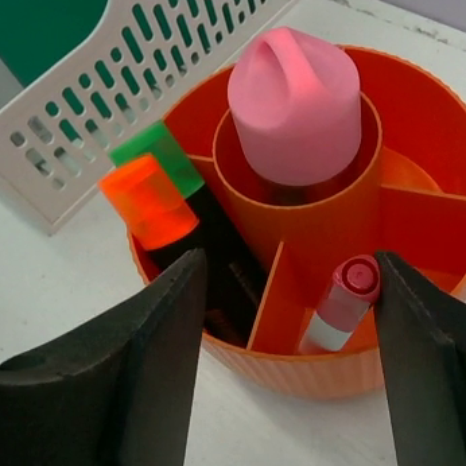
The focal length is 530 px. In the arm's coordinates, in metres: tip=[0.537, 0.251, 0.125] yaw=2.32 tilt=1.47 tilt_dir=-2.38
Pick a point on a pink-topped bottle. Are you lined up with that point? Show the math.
Pink-topped bottle: pixel (299, 120)
Spot straight below the gripper: (326, 390)
Error right in the image ≈ 0.006 m (measured in the arm's xy plane; from this camera angle, the point appears left of the landing spot)
Error up in the image ≈ 0.038 m
Image right, in the arm's axes = (cos(yaw), sin(yaw)) = (cos(2.32), sin(2.32)) = (-0.681, 0.732)
Image up, in the arm's axes = (-sin(yaw), cos(yaw)) = (-0.732, -0.681)
Move = error right * image right + error up * image up = 0.006 * (-0.681, 0.732) + 0.038 * (-0.732, -0.681) = (-0.032, -0.021) m
New position = tip + move = (0.537, 0.251) + (-0.032, -0.021) = (0.505, 0.230) m
Length of the move = sqrt((-0.032)^2 + (-0.021)^2) = 0.038 m
Lined up (within 0.02 m)? 0.038 >= 0.02, so no
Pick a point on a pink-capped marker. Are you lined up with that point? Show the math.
Pink-capped marker: pixel (342, 298)
Spot straight below the gripper: (326, 390)
Error right in the image ≈ 0.015 m
Error up in the image ≈ -0.012 m (measured in the arm's xy plane; from this camera angle, the point appears above the landing spot)
Image right, in the arm's axes = (cos(yaw), sin(yaw)) = (cos(2.32), sin(2.32)) = (-0.681, 0.732)
Image up, in the arm's axes = (-sin(yaw), cos(yaw)) = (-0.732, -0.681)
Move = error right * image right + error up * image up = 0.015 * (-0.681, 0.732) + (-0.012) * (-0.732, -0.681) = (-0.001, 0.019) m
New position = tip + move = (0.537, 0.251) + (-0.001, 0.019) = (0.536, 0.270) m
Length of the move = sqrt((-0.001)^2 + 0.019^2) = 0.019 m
Lined up (within 0.02 m)? 0.019 < 0.02, so yes
